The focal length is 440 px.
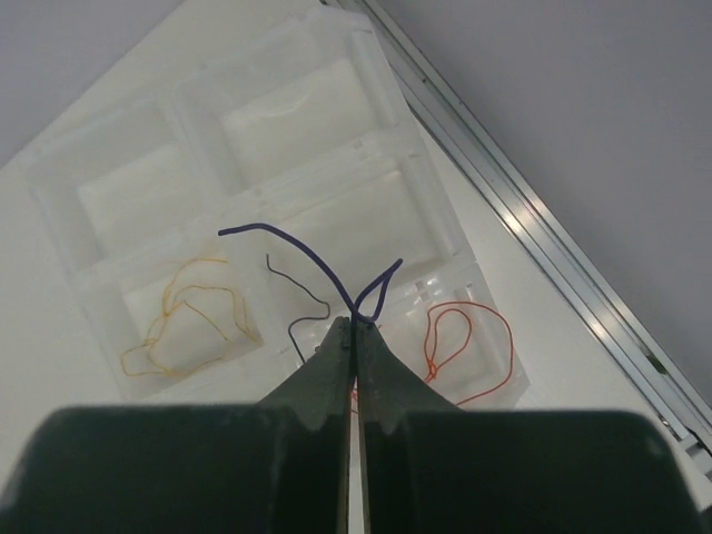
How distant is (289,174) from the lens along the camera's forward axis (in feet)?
1.174

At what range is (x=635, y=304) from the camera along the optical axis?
398mm

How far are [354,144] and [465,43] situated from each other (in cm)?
14.0

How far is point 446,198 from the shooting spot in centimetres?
38.5

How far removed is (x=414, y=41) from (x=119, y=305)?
394 millimetres

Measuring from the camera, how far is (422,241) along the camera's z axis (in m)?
0.416

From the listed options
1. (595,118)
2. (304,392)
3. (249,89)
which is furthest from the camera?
(249,89)

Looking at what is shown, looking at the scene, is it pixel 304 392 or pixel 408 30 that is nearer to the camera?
pixel 304 392

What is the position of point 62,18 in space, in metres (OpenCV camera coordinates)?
(-0.252, -0.218, 0.368)

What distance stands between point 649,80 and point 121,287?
0.469 meters

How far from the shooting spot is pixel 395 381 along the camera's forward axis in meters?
0.089

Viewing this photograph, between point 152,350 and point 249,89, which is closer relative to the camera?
point 249,89

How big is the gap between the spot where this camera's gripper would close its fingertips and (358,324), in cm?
1.6

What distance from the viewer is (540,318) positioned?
1.365 feet

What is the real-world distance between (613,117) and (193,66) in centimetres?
33.2

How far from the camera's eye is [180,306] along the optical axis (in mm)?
438

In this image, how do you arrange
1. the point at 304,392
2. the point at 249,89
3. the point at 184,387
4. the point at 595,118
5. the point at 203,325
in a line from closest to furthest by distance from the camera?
the point at 304,392 < the point at 595,118 < the point at 184,387 < the point at 249,89 < the point at 203,325

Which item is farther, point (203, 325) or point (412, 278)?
point (203, 325)

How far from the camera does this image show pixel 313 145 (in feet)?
1.379

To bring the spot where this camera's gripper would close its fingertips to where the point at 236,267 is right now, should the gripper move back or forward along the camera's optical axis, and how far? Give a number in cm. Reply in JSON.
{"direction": "forward", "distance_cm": 20.6}

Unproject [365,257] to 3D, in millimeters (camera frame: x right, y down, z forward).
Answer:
(8, -15, 422)

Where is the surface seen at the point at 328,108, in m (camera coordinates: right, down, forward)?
(-0.028, -0.159, 0.419)

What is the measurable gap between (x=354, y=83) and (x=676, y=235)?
300 millimetres

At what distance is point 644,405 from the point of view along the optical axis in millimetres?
413

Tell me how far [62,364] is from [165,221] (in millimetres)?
189

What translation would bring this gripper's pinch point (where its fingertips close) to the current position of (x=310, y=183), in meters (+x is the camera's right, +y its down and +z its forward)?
(-0.037, -0.092, 0.209)

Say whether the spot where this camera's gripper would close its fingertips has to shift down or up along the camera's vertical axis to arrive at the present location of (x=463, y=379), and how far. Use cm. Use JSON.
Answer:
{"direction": "down", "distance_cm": 8.5}
